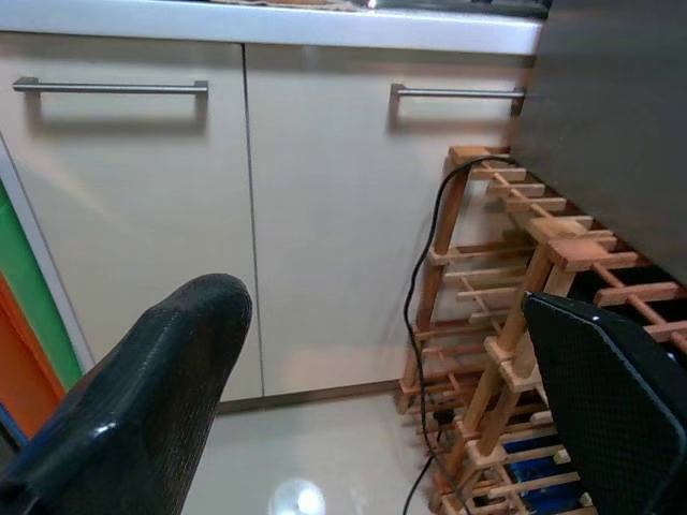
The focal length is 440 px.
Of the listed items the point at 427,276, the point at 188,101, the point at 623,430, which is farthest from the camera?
the point at 427,276

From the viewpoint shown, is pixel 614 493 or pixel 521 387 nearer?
pixel 614 493

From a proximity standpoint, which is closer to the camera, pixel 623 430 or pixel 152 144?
pixel 623 430

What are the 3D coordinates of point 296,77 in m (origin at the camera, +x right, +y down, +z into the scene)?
(-0.060, -0.232, 0.545)

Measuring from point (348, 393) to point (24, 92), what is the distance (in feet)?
2.585

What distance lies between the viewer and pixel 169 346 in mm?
67

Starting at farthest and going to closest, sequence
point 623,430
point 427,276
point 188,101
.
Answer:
point 427,276 > point 188,101 > point 623,430

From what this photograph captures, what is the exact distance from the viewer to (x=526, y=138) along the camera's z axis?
0.590 m

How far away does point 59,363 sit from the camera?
0.704 m

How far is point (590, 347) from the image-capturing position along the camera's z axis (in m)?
0.076

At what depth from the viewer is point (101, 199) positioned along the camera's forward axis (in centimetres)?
58.8

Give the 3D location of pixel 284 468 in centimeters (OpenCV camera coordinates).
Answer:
(-11.8, 41.0, 86.6)

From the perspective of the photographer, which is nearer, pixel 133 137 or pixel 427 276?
pixel 133 137

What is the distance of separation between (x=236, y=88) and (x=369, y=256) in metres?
0.335

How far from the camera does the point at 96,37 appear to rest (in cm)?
46.9

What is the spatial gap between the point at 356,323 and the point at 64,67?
23.05 inches

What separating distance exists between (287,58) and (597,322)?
535mm

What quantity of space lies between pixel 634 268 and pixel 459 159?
0.908ft

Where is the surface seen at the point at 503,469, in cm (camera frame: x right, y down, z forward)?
(24.3, 31.5, 65.8)

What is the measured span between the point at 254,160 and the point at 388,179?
0.196 metres

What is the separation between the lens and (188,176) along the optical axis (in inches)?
23.31

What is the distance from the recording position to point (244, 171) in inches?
23.73

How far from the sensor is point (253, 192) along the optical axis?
2.051ft
